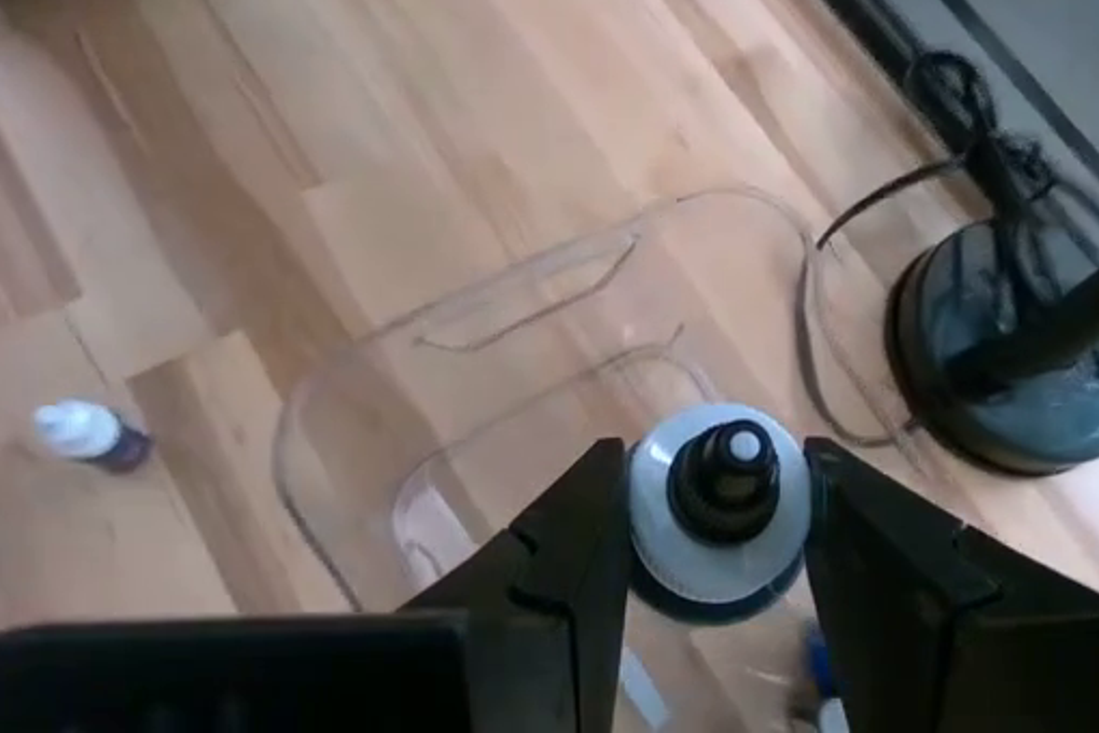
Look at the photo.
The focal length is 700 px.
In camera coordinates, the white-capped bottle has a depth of 22 cm.
